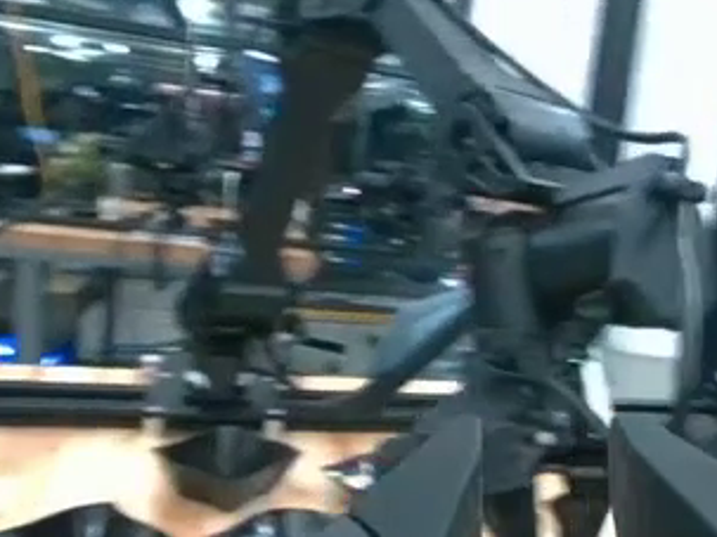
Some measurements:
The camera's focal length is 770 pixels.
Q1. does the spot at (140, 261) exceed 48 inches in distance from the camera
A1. yes

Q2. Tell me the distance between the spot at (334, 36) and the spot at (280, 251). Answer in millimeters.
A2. about 227 millimeters

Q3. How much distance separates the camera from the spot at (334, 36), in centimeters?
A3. about 51.2 centimeters

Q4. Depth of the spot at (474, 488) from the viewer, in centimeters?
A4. about 8.4 centimeters

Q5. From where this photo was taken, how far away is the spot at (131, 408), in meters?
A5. about 0.772 meters

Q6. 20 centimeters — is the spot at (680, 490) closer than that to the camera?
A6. yes

